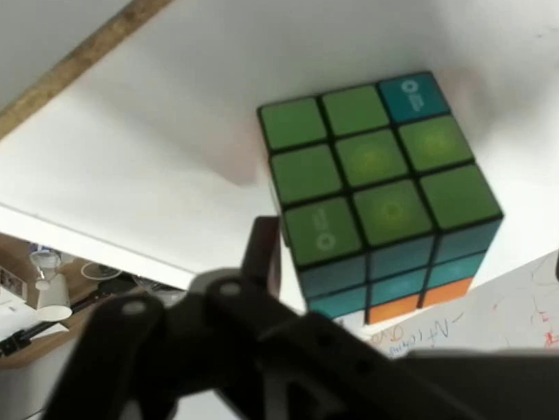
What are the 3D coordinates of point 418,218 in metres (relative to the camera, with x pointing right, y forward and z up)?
(0.041, 0.146, -0.002)

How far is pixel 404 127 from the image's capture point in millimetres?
164

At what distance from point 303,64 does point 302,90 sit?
0.035 feet

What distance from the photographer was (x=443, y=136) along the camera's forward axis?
16.1 cm

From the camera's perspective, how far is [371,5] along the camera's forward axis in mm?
154

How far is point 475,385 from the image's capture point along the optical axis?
8.1cm

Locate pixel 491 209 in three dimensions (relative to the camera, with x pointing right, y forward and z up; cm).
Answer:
(6.3, 14.5, 0.0)

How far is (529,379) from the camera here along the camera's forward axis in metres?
0.082

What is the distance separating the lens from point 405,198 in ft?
0.493

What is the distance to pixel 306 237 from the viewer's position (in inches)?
5.78

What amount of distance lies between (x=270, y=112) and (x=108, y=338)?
0.101 metres

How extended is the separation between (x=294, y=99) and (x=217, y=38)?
0.036m

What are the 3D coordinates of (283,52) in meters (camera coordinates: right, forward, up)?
(0.001, 0.164, 0.051)

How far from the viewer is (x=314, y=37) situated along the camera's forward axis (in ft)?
0.528

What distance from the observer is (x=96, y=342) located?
0.095m
